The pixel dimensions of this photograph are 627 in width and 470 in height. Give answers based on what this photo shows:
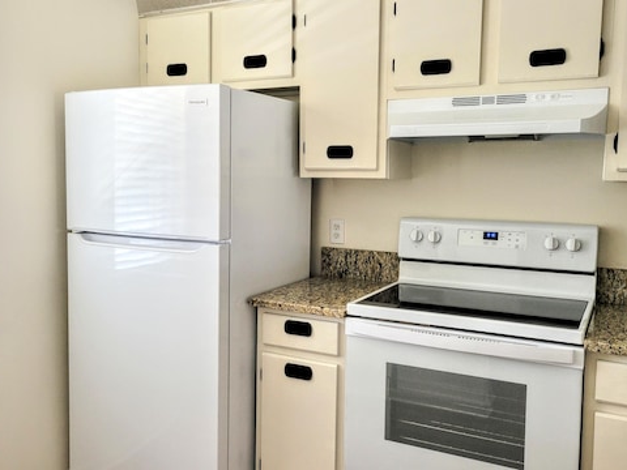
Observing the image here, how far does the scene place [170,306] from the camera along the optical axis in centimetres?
216

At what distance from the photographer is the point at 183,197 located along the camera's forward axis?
210 centimetres

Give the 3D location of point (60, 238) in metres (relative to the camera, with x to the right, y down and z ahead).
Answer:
(-1.01, 0.01, 2.43)

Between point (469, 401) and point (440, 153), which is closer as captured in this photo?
point (469, 401)

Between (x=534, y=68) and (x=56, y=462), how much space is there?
7.75 ft

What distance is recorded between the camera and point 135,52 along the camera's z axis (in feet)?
8.97

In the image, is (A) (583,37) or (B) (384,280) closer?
(A) (583,37)

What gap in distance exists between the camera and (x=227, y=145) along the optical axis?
2.08 m

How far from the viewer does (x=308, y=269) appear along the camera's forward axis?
273 centimetres

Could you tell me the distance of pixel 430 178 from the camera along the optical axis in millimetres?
2547

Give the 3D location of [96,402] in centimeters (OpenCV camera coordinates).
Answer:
(-84, 65, 236)

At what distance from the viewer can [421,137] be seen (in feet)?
7.38

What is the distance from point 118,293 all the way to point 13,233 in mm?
438

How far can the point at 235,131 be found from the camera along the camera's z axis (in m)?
2.13

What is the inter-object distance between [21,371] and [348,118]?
1577 millimetres

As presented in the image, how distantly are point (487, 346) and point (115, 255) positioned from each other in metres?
1.34

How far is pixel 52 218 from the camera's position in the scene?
2394 millimetres

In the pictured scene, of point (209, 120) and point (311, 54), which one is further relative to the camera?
point (311, 54)

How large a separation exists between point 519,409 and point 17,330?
178 centimetres

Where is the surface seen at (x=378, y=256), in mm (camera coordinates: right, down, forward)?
(279, 93, 2670)

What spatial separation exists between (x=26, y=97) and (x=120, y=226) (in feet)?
1.96
